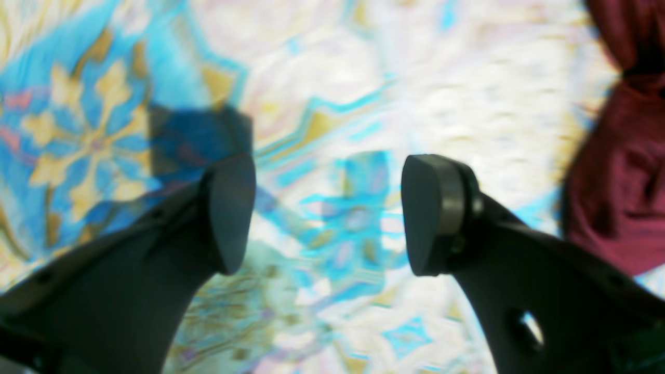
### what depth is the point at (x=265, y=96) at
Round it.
5in

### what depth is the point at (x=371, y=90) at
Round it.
5in

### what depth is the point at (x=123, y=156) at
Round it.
5in

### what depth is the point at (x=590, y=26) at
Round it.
6in

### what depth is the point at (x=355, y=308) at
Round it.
6in

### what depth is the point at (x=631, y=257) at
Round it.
7in

